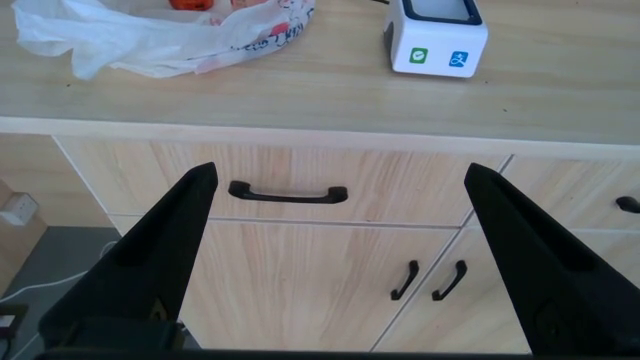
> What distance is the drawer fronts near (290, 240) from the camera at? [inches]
18 in
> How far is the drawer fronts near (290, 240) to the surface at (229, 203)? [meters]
0.11 m
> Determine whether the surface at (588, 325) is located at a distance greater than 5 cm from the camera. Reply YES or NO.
YES
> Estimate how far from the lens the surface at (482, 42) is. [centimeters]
36 cm
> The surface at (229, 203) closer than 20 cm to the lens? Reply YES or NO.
NO
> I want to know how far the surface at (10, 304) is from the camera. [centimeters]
109 cm
